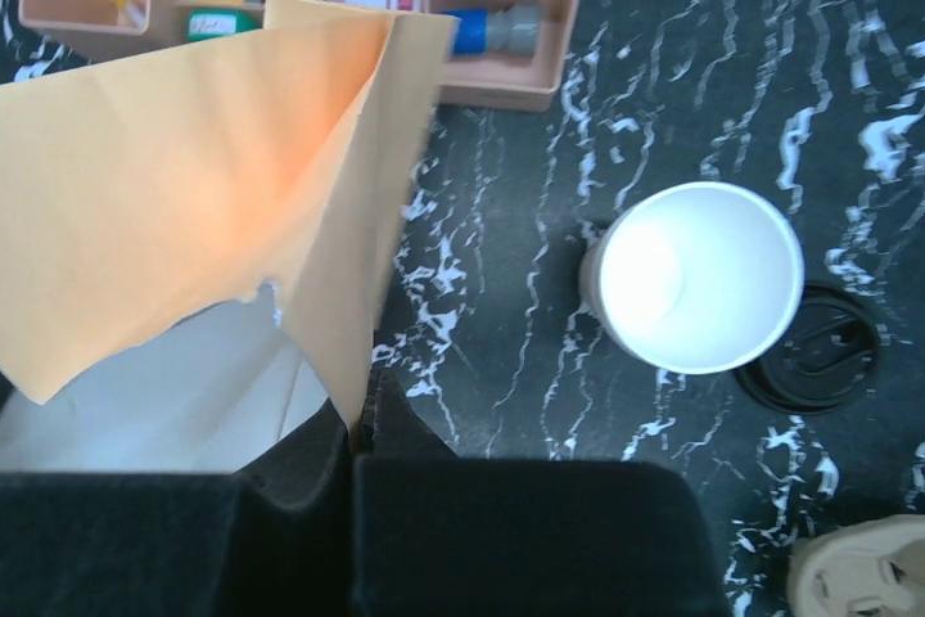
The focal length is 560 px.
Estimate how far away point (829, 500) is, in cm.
37.3
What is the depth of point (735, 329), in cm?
25.8
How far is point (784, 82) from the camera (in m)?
0.36
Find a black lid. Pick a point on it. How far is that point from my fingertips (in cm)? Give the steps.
Where the fingertips would meet: at (367, 380), depth: about 14.9 cm
Black lid: at (813, 373), depth: about 35.1 cm
Ahead = object depth - fingertip depth = 35.1 - 14.9 = 20.2 cm
Right of the fingertips: about 27.4 cm
Down from the fingertips: about 2.0 cm
Total distance = sqrt(ahead^2 + right^2 + down^2) = sqrt(20.2^2 + 27.4^2 + 2.0^2) = 34.1 cm
